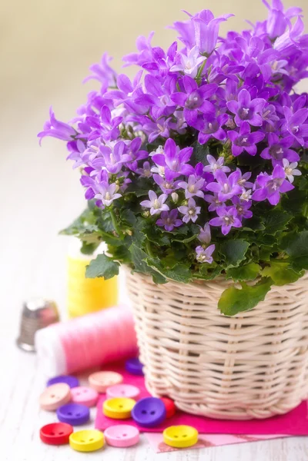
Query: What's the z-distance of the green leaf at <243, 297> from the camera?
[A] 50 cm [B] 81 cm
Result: [A]
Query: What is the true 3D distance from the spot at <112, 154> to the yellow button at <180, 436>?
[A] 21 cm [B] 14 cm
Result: [B]
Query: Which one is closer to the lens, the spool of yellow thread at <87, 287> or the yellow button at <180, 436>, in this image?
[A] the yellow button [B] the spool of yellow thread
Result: [A]
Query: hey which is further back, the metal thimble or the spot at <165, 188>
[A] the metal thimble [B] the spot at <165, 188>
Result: [A]
